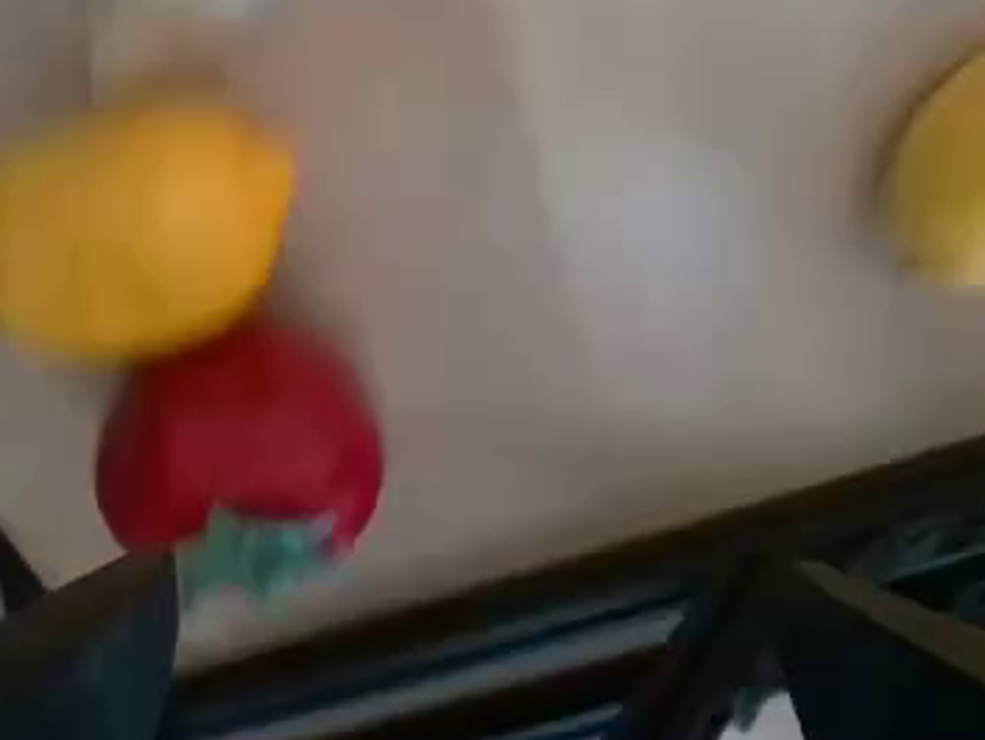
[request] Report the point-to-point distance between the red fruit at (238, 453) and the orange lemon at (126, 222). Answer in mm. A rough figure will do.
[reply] about 55 mm
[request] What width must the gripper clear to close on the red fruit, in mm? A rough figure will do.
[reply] about 68 mm
